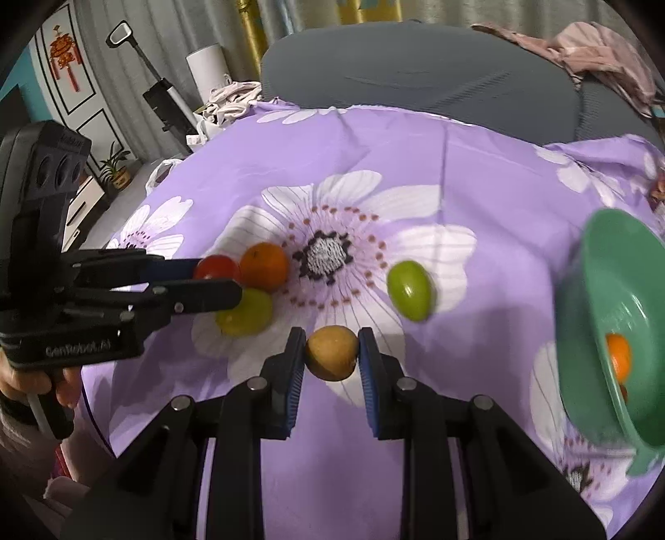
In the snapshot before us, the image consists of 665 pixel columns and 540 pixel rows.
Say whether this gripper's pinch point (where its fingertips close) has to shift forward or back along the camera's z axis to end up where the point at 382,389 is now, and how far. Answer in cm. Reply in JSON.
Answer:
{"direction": "back", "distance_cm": 5.3}

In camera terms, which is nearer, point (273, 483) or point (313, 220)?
point (273, 483)

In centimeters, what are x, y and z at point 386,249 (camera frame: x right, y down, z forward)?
(4.2, -1.8, 20.3)

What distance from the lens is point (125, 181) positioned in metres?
1.49

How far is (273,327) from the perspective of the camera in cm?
19.4

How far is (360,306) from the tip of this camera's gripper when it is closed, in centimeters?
6.9

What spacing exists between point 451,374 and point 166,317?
0.17 metres

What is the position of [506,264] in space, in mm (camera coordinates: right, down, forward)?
(131, -6, 162)

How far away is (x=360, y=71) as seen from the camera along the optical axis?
0.42 meters

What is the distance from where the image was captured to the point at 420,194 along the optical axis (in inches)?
8.97

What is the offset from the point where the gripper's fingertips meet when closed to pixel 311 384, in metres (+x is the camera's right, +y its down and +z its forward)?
(-0.016, 0.041, 0.034)

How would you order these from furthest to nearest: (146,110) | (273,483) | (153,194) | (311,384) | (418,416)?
1. (146,110)
2. (153,194)
3. (311,384)
4. (273,483)
5. (418,416)

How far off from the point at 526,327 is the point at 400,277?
3.90 inches

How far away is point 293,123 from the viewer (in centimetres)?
42.3

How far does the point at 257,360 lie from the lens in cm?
17.7

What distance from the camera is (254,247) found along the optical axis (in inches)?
8.08

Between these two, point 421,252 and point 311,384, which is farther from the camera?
point 421,252

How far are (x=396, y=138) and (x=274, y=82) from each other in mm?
419

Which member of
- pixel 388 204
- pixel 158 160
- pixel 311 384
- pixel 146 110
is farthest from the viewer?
pixel 158 160

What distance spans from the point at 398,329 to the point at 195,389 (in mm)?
160

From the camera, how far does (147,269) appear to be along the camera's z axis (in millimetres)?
132

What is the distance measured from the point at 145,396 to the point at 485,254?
11.48 inches

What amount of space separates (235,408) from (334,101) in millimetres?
603

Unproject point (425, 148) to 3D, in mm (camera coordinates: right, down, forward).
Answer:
(125, -169, 305)

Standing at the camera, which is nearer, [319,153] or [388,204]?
[388,204]

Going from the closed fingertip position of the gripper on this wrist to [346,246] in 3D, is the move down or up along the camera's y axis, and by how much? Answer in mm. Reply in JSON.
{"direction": "up", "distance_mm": 58}

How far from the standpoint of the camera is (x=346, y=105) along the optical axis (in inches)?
19.03
